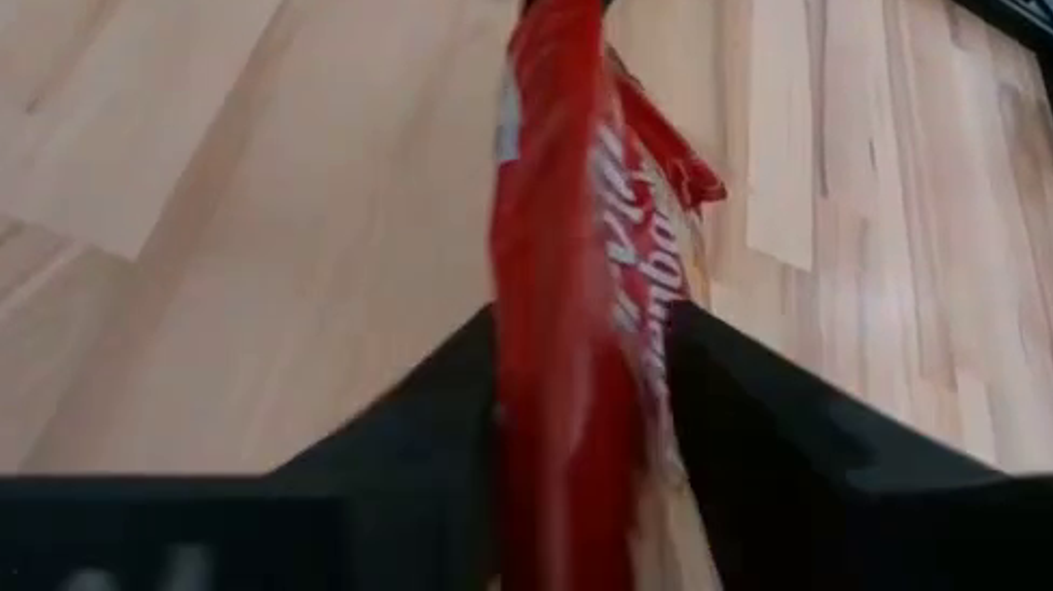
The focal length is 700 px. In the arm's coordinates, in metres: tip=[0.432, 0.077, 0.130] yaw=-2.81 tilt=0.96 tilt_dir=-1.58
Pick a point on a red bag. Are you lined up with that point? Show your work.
Red bag: at (594, 156)
Going straight down, the gripper lands at: (598, 324)
Offset right in the picture ~ -0.009 m
Offset up in the picture ~ 0.019 m
Picture right, in the arm's axes = (cos(yaw), sin(yaw)) = (cos(-2.81), sin(-2.81)) = (-0.946, -0.326)
Picture up, in the arm's axes = (-sin(yaw), cos(yaw)) = (0.326, -0.946)
Move = offset right * picture right + offset up * picture up = -0.009 * (-0.946, -0.326) + 0.019 * (0.326, -0.946) = (0.015, -0.015) m
Goal = tip + move = (0.432, 0.077) + (0.015, -0.015) = (0.447, 0.062) m
Distance to move = sqrt(0.015**2 + (-0.015)**2) = 0.021 m
Lined up (within 0.02 m)? 0.021 >= 0.02, so no
